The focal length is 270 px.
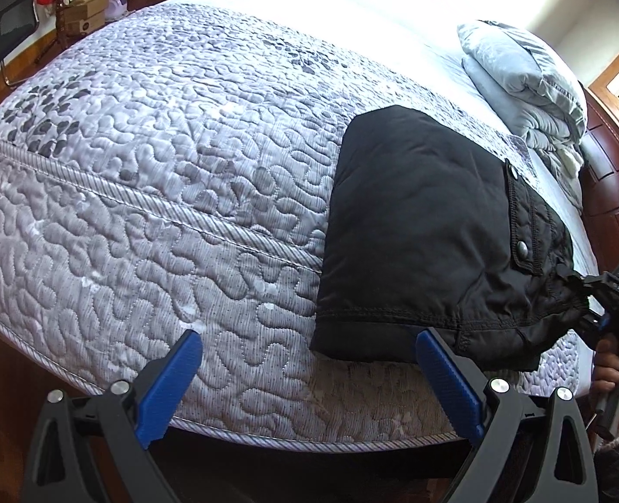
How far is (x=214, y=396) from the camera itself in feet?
0.49

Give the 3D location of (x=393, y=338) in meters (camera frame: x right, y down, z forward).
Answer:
(0.051, 0.053, 0.152)

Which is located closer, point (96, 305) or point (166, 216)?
point (96, 305)

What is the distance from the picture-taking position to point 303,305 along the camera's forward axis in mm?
205

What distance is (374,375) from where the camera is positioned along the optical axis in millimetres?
196

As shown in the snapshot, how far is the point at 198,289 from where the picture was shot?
0.18 m

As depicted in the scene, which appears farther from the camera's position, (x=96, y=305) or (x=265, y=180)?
(x=265, y=180)

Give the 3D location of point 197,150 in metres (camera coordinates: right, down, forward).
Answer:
(-0.106, -0.096, 0.224)

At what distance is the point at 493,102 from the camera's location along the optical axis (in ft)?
2.64

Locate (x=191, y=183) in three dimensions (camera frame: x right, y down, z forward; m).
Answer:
(-0.102, -0.058, 0.210)

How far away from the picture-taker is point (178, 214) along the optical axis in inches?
7.73

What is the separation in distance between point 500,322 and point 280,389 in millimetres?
175

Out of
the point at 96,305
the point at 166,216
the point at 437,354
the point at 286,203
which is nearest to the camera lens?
the point at 437,354

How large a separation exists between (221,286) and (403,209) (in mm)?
143

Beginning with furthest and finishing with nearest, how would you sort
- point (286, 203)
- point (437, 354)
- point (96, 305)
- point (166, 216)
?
point (286, 203)
point (166, 216)
point (96, 305)
point (437, 354)

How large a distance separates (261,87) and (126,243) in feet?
0.85

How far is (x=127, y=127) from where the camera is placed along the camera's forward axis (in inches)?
8.03

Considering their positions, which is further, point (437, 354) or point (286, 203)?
point (286, 203)

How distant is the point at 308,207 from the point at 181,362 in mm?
177

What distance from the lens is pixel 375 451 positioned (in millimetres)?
176

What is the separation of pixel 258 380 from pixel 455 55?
68.77 inches

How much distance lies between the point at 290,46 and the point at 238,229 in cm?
44.4

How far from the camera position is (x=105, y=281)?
15.2 cm
